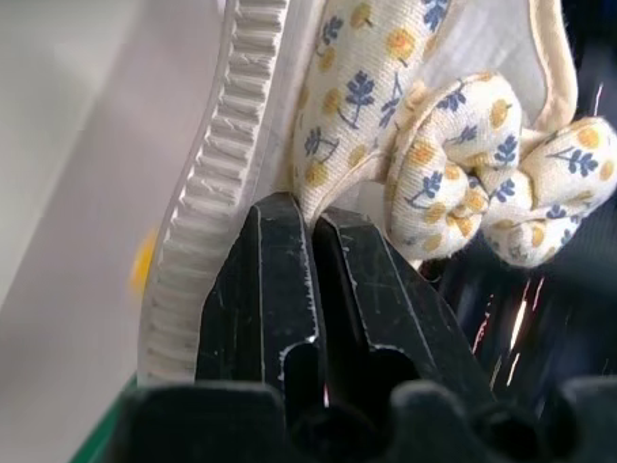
is pixel (42, 260) nearer to camera compared to pixel (302, 110)
A: Yes
B: No
=> B
How far apart are pixel (302, 110) and pixel (108, 35) in real space, point to point?
A: 33.5 cm
B: 23.5 cm
C: 47.8 cm
=> B
distance from pixel (336, 413) to pixel (277, 167)?
A: 9.6 cm
B: 18.7 cm
C: 4.9 cm
D: 36.7 cm
=> C
How long would a straight line from pixel (128, 64) to pixel (42, 260) be?
A: 8.0 cm
B: 12.2 cm
=> B
How far does the camera sit from pixel (277, 167)?
A: 9.9 cm
B: 4.0 cm
C: 6.3 cm
D: 2.6 cm
=> A
Verify: pixel (195, 177) has smaller depth from the camera than pixel (128, 64).
A: Yes
B: No
=> A
